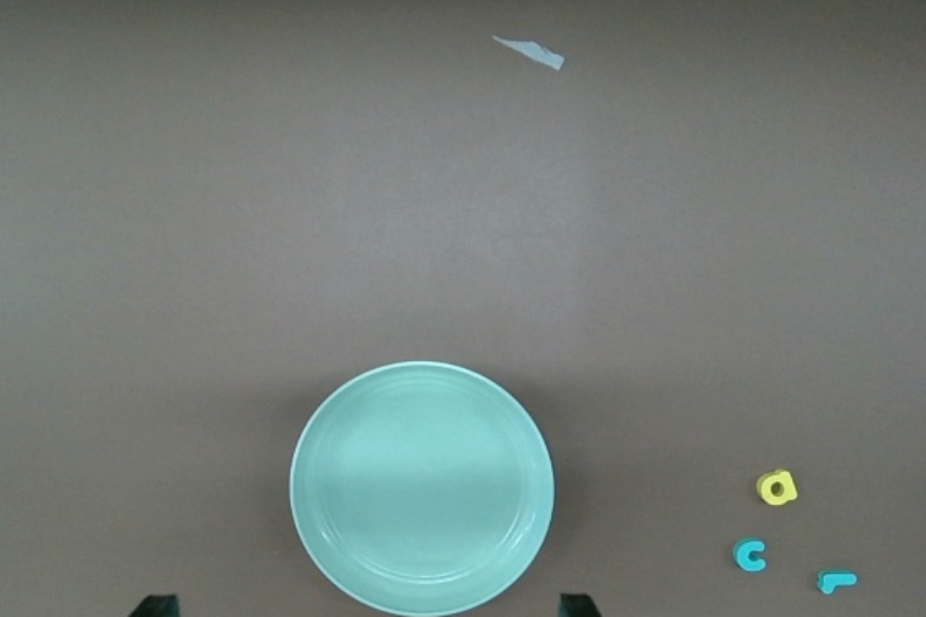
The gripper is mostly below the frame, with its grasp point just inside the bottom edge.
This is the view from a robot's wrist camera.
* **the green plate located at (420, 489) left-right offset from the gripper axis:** 1.7 centimetres to the right
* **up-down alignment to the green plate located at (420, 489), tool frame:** 6.3 centimetres down
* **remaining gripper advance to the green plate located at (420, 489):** 33.2 centimetres
